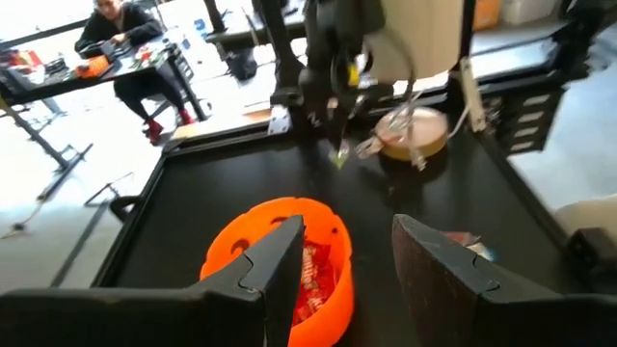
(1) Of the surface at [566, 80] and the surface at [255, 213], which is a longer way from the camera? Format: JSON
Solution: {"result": "surface at [566, 80]"}
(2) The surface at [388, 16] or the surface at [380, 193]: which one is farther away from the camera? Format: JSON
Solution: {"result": "surface at [380, 193]"}
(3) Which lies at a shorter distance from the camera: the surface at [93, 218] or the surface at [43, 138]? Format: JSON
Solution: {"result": "surface at [93, 218]"}
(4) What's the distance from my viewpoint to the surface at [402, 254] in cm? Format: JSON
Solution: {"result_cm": 9.4}
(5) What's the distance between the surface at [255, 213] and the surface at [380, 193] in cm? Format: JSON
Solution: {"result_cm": 25.2}
